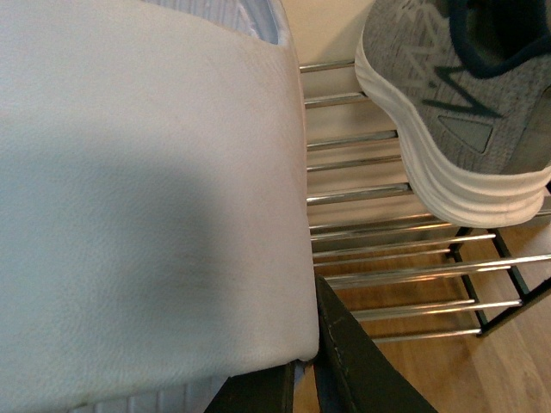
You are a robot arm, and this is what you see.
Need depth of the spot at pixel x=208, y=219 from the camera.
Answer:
0.07 meters
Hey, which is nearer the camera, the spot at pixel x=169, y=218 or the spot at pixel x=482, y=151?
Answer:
the spot at pixel x=169, y=218
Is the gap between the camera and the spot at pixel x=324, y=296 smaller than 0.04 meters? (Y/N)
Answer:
N
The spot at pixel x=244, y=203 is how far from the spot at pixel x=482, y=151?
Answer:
0.16 meters
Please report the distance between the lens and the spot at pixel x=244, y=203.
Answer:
0.07 meters
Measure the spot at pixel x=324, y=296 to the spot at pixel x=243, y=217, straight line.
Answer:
0.03 meters
